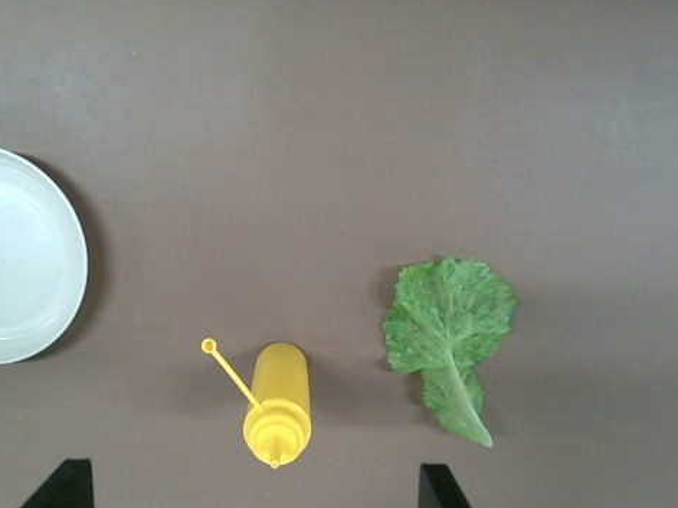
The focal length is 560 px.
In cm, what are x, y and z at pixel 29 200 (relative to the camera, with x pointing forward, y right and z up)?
(48.3, -27.9, 4.8)

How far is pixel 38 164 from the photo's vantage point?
0.487 m

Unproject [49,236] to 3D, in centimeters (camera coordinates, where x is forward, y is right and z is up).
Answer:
(48.9, -26.4, 1.6)

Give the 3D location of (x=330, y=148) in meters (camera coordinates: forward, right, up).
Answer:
(0.495, -0.008, 0.092)

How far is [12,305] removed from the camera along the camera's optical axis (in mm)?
497

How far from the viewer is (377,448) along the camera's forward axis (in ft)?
1.765

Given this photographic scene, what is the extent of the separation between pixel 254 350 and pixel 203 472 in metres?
0.138

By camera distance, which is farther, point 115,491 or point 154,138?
point 115,491

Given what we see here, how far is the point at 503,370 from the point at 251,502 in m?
0.278

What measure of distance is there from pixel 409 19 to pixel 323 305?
0.260m

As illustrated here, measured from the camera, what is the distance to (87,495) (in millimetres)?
139

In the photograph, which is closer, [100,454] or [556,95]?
[556,95]

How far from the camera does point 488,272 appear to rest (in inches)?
20.05

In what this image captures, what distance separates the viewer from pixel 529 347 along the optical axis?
1.732ft

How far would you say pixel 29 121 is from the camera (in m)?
0.482

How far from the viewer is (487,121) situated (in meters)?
0.497

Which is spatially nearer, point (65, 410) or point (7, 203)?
point (7, 203)

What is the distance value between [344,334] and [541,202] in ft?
0.697

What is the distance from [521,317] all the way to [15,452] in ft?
1.679

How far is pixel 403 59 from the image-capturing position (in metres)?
0.487

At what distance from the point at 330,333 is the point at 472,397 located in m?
0.143
